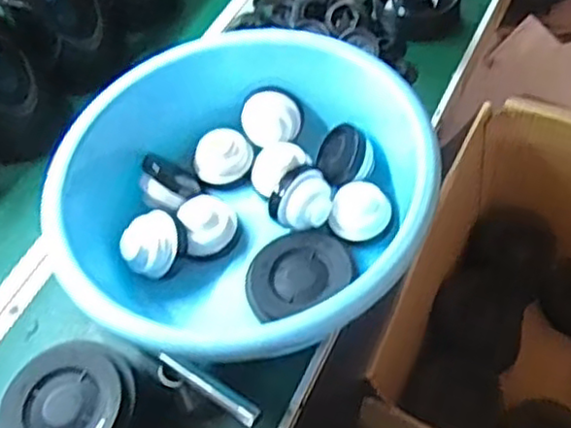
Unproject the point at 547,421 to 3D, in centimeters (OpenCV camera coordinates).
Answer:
(37.3, 29.7, 92.7)

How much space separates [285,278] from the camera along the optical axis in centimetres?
74.1

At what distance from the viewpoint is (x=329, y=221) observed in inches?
30.01

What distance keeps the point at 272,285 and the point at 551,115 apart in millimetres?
434

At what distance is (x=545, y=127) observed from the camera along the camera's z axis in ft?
2.821

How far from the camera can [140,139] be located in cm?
77.9

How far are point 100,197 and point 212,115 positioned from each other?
15.7 cm

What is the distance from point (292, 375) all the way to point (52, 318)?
0.898ft

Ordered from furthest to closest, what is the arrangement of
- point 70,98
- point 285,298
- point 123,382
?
1. point 70,98
2. point 285,298
3. point 123,382

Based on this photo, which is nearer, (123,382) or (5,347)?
(123,382)

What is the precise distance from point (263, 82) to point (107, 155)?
19.6cm

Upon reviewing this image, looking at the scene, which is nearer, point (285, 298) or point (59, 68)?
point (285, 298)

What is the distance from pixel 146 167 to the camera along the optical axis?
785 mm

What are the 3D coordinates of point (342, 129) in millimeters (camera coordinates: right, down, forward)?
(69, -102, 798)

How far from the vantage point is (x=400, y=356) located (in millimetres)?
964

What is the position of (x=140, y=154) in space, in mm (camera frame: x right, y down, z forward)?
(-161, -68, 785)

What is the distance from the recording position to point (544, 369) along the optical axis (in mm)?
1030

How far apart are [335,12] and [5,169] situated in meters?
0.459

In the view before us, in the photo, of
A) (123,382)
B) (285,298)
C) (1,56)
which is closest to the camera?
(123,382)

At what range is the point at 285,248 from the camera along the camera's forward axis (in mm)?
759

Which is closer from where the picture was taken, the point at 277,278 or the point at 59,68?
the point at 277,278

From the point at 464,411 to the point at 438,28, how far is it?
55.0cm

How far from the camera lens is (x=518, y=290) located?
964mm
